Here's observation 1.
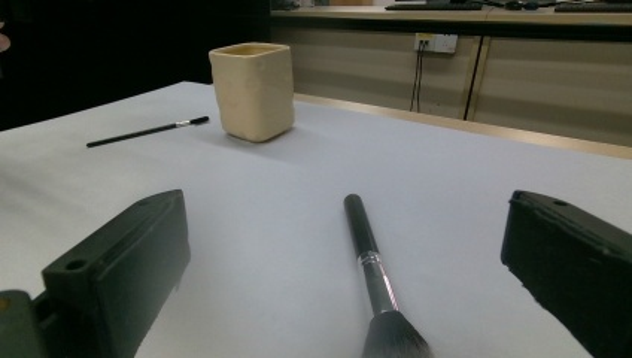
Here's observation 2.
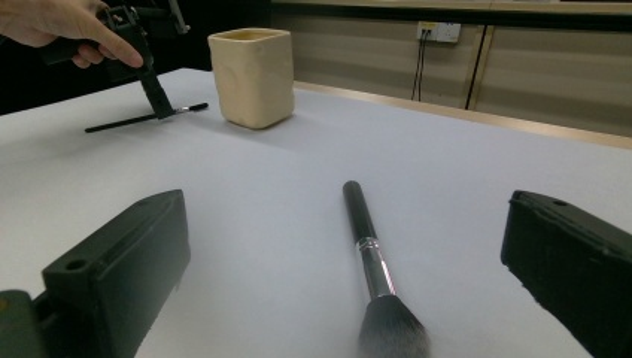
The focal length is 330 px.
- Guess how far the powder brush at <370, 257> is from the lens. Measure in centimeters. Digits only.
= 20.6
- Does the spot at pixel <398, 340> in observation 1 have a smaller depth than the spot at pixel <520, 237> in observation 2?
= no
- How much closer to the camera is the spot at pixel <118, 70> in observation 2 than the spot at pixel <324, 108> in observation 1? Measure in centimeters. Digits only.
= 13.8
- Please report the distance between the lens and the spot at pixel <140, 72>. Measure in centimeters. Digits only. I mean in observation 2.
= 39.1
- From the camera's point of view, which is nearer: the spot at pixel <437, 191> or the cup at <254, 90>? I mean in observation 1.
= spot at pixel <437, 191>
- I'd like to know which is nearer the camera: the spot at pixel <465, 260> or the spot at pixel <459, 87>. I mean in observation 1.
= spot at pixel <465, 260>
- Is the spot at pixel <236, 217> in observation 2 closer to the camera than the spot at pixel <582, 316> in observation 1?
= no
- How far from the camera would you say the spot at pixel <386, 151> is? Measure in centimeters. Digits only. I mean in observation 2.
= 36.0
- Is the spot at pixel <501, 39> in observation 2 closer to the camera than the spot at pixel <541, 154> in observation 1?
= no
